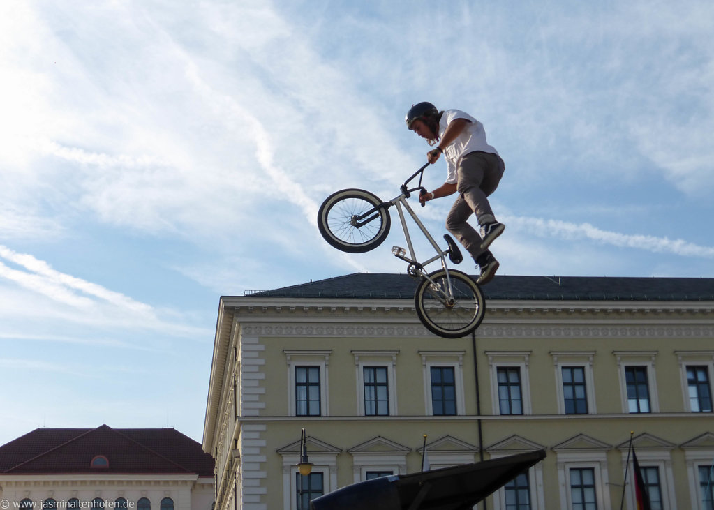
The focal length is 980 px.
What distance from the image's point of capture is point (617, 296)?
37375 mm

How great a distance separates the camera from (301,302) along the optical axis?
114 feet

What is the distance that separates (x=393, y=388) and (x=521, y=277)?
30.0ft

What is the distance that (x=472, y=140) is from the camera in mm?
9773

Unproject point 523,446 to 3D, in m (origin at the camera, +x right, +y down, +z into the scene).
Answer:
(5.88, 6.76, 34.66)

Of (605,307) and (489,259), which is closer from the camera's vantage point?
(489,259)

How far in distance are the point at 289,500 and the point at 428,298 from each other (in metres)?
23.3

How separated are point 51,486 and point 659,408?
152ft

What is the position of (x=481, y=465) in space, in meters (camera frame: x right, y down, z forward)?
(0.99, 1.67, 7.81)

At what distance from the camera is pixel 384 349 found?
3503 centimetres

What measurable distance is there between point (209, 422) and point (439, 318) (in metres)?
54.3

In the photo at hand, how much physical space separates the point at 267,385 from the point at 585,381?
38.0 ft

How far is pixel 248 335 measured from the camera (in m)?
34.6

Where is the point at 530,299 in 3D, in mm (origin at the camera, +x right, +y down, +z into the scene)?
(6353, 1633, 35969)

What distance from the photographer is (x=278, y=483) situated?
109 ft

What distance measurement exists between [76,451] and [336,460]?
141 feet

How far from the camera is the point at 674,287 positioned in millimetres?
41312

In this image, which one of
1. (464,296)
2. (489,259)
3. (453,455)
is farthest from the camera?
(453,455)

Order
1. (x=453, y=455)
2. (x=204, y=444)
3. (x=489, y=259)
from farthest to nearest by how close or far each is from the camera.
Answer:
1. (x=204, y=444)
2. (x=453, y=455)
3. (x=489, y=259)

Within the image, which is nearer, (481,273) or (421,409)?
(481,273)

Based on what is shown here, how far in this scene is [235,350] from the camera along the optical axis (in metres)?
37.8

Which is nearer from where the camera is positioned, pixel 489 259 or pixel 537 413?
pixel 489 259

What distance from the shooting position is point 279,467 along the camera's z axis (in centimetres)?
3341
